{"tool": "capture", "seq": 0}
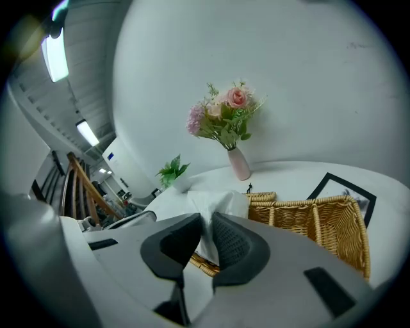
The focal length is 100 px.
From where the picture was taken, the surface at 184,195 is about 50.3 cm away.
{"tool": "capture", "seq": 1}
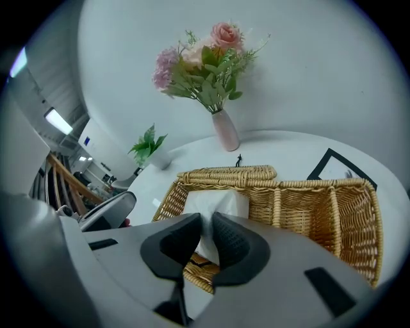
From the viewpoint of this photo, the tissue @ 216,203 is 10.9 cm away.
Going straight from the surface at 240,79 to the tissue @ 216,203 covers 31.6 cm.
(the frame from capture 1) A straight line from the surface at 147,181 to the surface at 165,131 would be 30.6 cm long.
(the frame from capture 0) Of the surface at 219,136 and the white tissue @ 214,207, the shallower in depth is the white tissue @ 214,207.
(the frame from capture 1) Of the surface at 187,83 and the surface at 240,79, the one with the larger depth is the surface at 240,79.
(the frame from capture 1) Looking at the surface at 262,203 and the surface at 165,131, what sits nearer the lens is the surface at 262,203.
